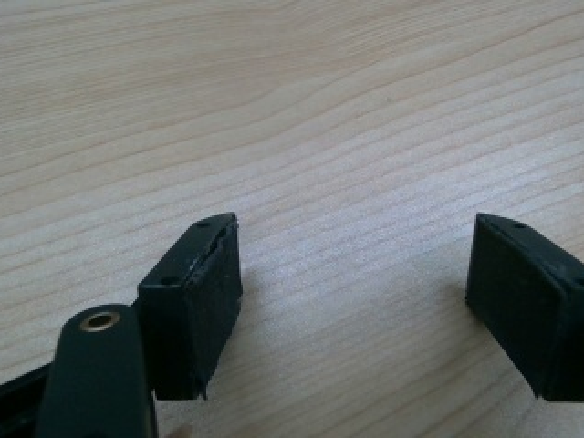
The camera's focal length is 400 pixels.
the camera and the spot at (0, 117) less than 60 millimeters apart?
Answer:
no
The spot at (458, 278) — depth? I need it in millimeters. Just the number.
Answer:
106
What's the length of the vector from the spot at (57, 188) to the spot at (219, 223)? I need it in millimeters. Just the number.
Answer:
72
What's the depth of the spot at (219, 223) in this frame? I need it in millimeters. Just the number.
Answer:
88
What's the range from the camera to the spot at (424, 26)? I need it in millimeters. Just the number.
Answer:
162
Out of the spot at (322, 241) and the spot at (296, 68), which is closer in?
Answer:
spot at (322, 241)
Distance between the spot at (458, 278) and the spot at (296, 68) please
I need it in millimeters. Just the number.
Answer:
98
